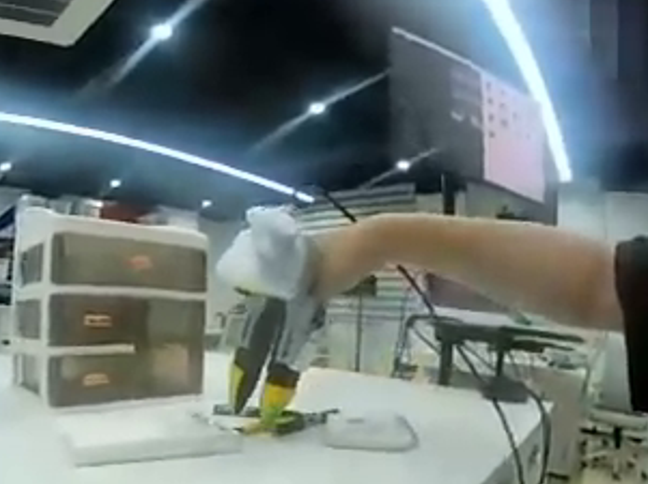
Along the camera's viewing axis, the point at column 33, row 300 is 0.45 m out.
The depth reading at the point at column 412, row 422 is 0.53 m.
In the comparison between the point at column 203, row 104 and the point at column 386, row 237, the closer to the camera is the point at column 386, row 237.
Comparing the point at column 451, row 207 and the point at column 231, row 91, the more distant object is the point at column 231, row 91.
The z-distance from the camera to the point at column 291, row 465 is 0.32 m.
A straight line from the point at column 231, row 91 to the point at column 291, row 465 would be 3.76 m long.
